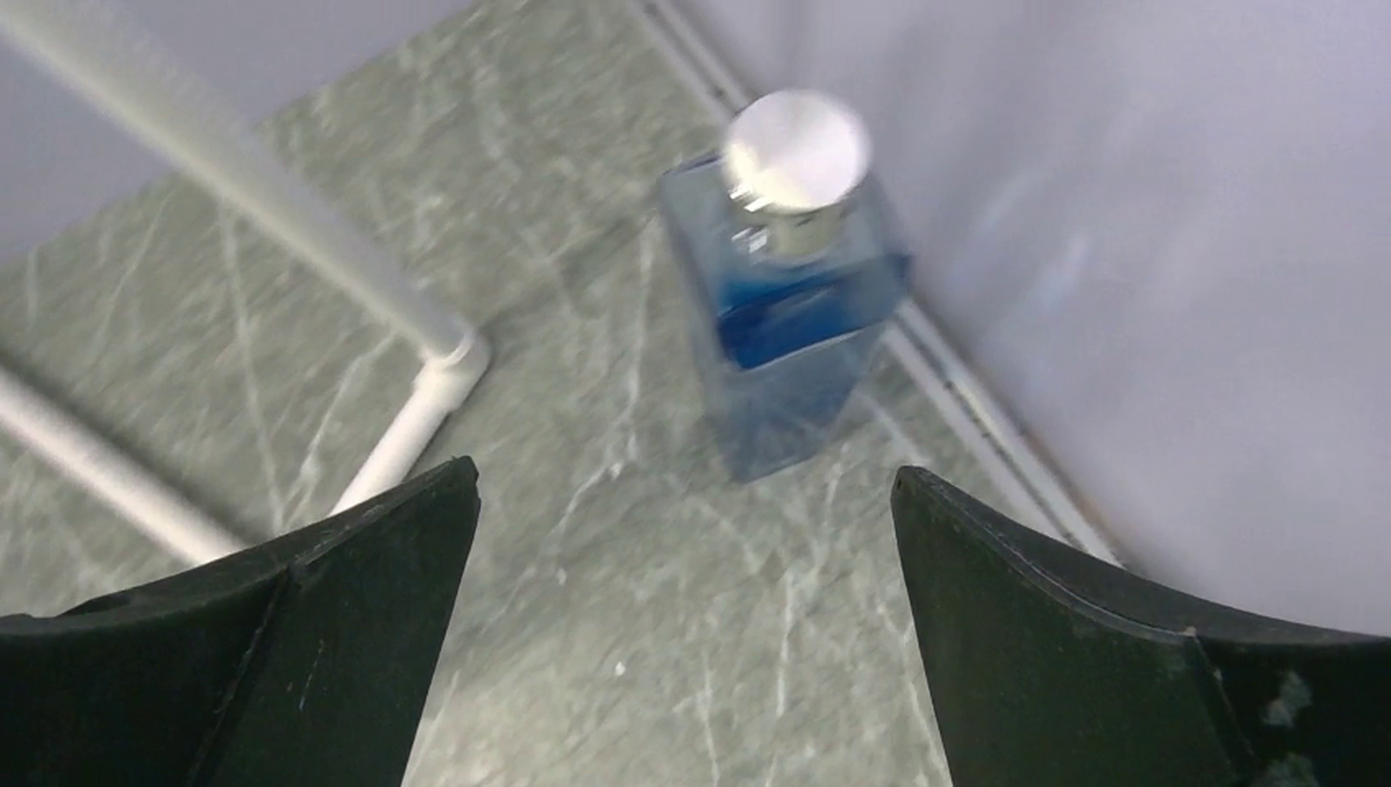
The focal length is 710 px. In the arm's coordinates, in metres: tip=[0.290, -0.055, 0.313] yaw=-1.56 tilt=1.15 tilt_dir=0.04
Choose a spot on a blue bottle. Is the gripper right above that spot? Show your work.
Blue bottle: at (775, 205)
Going straight down, the gripper lands at: (737, 555)
Gap right in the picture ≈ 0.021 m
Gap up in the picture ≈ 0.063 m
Picture right, in the arm's axes = (cos(yaw), sin(yaw)) = (cos(-1.56), sin(-1.56)) = (0.011, -1.000)
Picture up, in the arm's axes = (-sin(yaw), cos(yaw)) = (1.000, 0.011)
Move = gap right * picture right + gap up * picture up = 0.021 * (0.011, -1.000) + 0.063 * (1.000, 0.011) = (0.063, -0.020) m
Target = tip + move = (0.290, -0.055) + (0.063, -0.020) = (0.353, -0.075) m
Length of the move = sqrt(0.063^2 + (-0.020)^2) = 0.066 m
Lined up (within 0.02 m)? 0.066 >= 0.02, so no
